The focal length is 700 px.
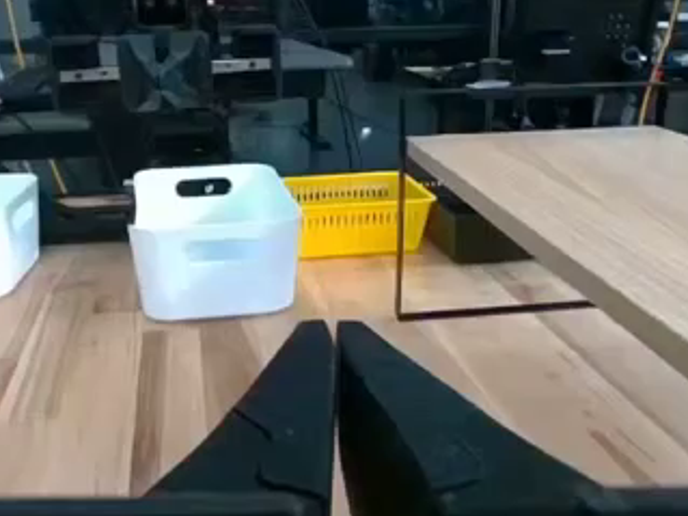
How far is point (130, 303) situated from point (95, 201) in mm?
281

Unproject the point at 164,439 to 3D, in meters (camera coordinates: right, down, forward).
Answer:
(-0.108, 0.108, 0.413)

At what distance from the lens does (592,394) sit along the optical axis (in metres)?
0.48

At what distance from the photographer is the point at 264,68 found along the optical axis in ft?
1.96

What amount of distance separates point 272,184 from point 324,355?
585mm

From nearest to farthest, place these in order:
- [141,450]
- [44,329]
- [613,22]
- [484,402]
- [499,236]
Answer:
[141,450] < [484,402] < [44,329] < [499,236] < [613,22]

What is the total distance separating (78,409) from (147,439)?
2.38 inches

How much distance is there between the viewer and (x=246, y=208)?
2.347ft

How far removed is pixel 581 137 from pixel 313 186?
310 millimetres

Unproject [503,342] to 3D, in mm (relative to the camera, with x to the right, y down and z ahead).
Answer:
(118, 63, 541)

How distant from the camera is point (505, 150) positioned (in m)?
0.48

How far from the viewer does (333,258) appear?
0.70 m

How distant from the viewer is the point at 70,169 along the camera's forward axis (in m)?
1.08

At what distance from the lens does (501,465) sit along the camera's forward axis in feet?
0.21

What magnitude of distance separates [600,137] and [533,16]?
6.715ft

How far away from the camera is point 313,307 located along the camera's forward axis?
590 millimetres

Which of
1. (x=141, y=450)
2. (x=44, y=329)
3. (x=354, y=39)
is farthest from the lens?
(x=354, y=39)

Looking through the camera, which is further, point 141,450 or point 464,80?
point 464,80

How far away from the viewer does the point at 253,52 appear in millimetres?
590

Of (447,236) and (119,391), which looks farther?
(447,236)

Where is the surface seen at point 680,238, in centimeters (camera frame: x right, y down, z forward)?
(14.7, -0.9, 32.3)

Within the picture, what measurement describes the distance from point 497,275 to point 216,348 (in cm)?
28.1
